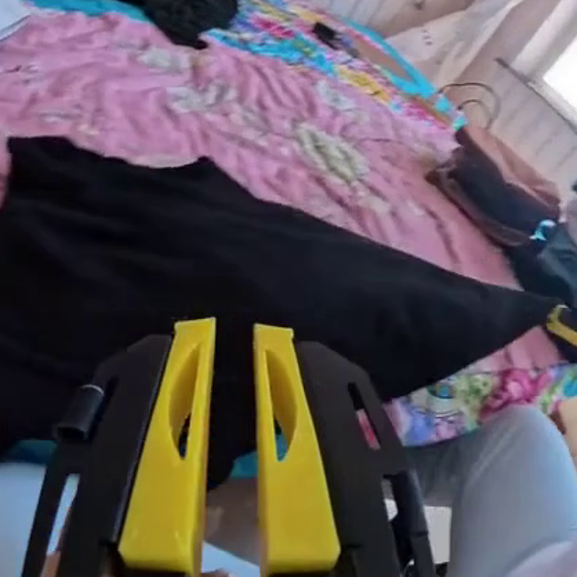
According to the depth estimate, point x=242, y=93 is 77.4 cm from the camera.
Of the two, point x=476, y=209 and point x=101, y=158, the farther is point x=476, y=209.
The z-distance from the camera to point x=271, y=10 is 142.7 cm.
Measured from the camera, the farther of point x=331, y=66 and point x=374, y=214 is point x=331, y=66.
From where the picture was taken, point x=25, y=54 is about 52.9 cm away.
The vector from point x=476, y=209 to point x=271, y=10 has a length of 121.0 cm.
